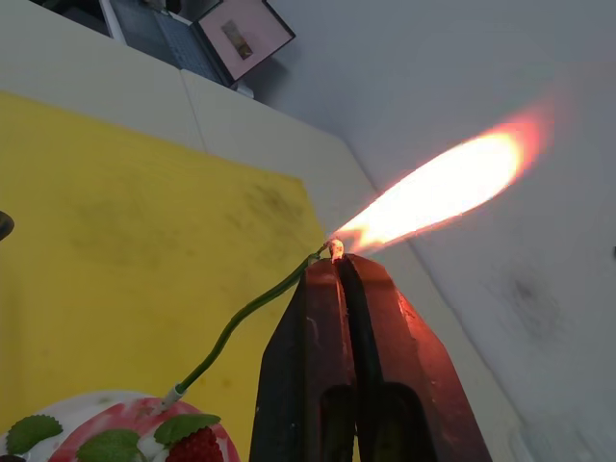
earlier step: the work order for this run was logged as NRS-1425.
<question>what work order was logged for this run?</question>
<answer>the work order was NRS-1425.</answer>
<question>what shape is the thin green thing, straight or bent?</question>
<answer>it's bent, curving as it goes up toward the gripper tip.</answer>
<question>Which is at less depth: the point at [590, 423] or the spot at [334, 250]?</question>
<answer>the spot at [334, 250]</answer>
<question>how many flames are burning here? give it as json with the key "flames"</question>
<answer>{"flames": 1}</answer>
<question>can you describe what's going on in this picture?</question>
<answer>a dark gripper points up at a tilted angle with a bright flame burning at its tip. beside it a thin green stem rises from a pink and white thing decorated with leaves and a red berry. behind them are a yellow surface, a pale tabletop and a grey wall.</answer>
